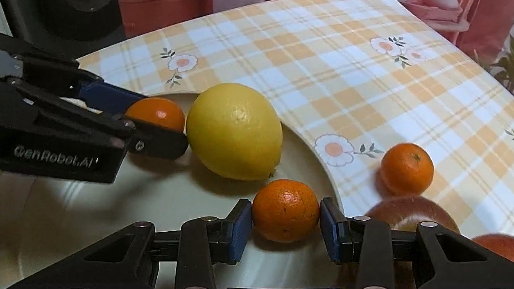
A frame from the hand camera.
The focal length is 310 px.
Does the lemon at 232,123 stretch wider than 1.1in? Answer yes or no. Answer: yes
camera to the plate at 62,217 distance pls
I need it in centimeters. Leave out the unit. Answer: 15.5
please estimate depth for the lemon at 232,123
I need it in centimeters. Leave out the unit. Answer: 16.6
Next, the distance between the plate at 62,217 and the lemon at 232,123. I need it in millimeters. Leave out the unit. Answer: 133
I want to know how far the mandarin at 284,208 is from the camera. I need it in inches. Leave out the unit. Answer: 5.2
